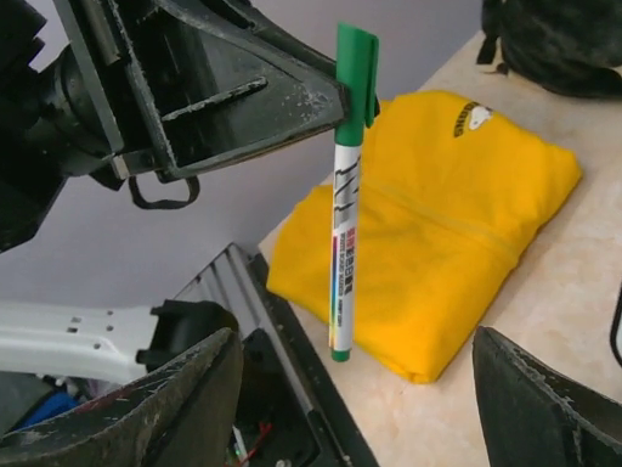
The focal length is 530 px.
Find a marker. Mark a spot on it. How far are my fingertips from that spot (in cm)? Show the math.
Where the fingertips would meet: at (358, 339), depth ≈ 14.9 cm
Marker: at (355, 43), depth ≈ 17.7 cm
Ahead = object depth − fingertip depth = 17.7 − 14.9 = 2.8 cm
Right of the fingertips ≈ -0.2 cm
Down from the fingertips ≈ -9.6 cm
Total distance = √(ahead² + right² + down²) = √(2.8² + (-0.2)² + (-9.6)²) = 10.0 cm
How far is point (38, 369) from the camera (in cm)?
43.6
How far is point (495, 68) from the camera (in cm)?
64.4
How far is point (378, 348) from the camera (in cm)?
47.0
